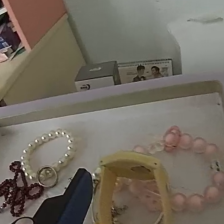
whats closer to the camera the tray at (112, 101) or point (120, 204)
Point (120, 204), it seems.

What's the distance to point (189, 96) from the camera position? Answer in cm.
Its depth is about 25.0 cm.

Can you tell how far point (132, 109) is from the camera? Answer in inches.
It's roughly 10.7 in from the lens.

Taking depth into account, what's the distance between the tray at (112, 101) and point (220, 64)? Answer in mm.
It's about 521 mm.

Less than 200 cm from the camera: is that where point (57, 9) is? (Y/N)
Y

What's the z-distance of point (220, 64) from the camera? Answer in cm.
It's 68.6 cm away.

